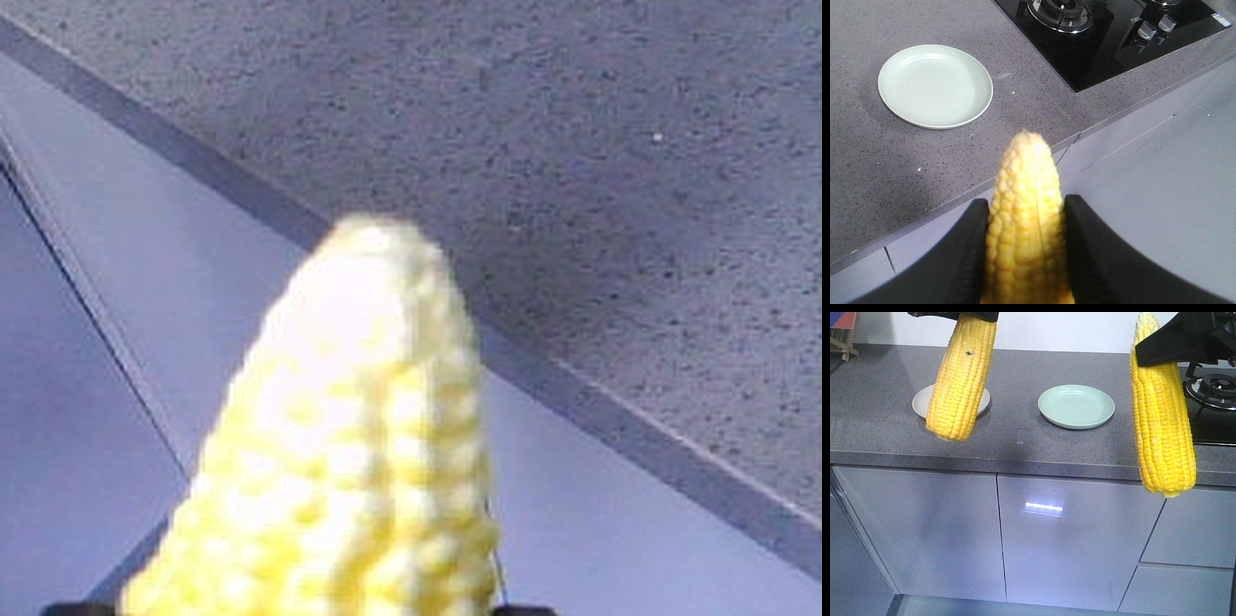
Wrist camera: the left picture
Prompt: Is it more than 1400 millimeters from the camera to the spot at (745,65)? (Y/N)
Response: N.

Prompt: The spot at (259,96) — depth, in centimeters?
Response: Looks like 62.3 centimeters.

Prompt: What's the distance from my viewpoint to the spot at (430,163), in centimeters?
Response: 57.6 centimeters.

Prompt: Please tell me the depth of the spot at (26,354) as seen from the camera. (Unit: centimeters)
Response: It's about 102.3 centimeters away.

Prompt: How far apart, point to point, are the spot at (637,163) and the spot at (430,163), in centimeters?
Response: 8.3 centimeters

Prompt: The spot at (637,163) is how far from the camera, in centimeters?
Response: Approximately 55.8 centimeters.

